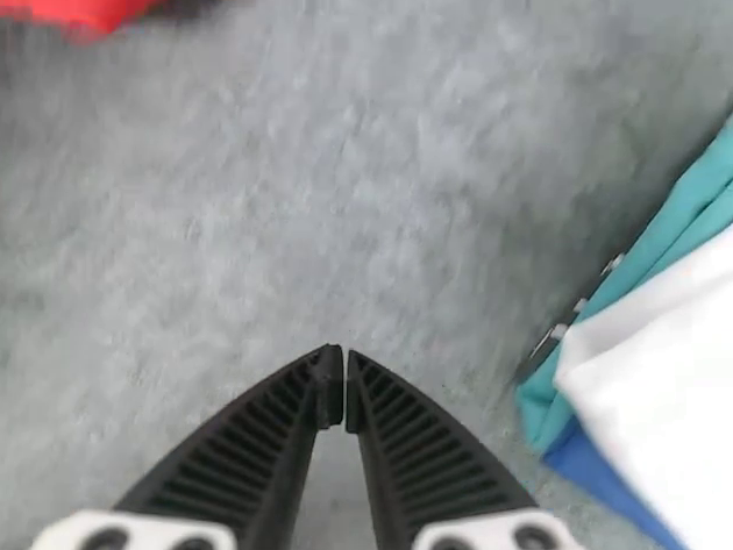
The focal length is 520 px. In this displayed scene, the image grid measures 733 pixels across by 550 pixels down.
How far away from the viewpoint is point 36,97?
20.5cm

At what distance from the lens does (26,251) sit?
0.214m

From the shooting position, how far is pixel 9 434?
0.226 m

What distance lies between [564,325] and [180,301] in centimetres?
16.7

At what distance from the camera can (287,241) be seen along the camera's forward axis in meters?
0.221

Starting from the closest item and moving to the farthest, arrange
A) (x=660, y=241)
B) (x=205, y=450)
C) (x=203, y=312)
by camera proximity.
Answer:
(x=205, y=450) < (x=660, y=241) < (x=203, y=312)

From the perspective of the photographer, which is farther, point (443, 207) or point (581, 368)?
point (443, 207)

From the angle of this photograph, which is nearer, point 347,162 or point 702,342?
point 702,342

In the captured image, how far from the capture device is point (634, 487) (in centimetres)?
19.5

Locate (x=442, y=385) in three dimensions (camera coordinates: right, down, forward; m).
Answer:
(0.034, 0.050, 0.236)

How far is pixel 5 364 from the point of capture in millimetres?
221

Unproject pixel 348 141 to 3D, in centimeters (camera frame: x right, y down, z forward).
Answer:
(-0.7, -5.5, 21.6)

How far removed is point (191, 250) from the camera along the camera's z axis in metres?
0.219

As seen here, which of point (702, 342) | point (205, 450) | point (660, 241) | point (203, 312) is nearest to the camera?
point (205, 450)

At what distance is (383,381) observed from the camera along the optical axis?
4.78 inches

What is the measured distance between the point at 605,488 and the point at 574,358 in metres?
0.058

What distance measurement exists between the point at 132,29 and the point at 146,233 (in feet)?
0.255

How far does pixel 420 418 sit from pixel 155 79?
17.3cm

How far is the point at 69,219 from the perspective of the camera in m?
0.213

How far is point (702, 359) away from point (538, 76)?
0.126m

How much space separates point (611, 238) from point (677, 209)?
0.113 feet

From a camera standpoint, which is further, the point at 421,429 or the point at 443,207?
the point at 443,207

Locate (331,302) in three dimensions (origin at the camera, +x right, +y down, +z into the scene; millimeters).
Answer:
(-15, 12, 227)
